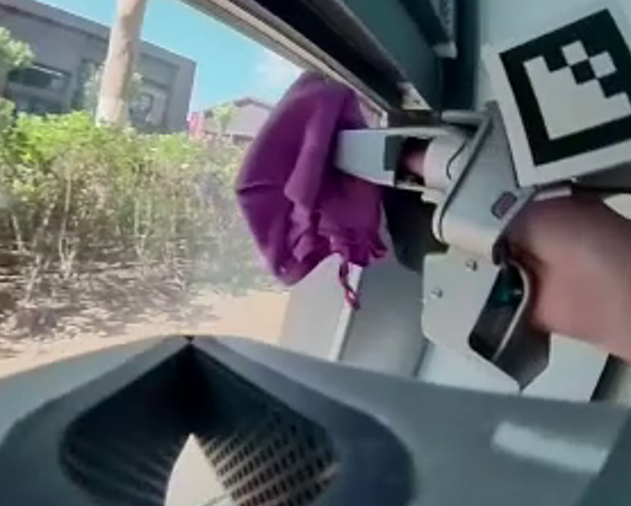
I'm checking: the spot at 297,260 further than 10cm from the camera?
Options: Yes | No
Yes
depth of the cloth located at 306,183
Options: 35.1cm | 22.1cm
22.1cm
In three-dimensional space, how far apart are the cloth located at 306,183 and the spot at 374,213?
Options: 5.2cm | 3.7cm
5.2cm
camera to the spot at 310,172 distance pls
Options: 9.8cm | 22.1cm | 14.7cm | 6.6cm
22.1cm
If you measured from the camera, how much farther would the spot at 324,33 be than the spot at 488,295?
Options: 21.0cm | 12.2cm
12.2cm
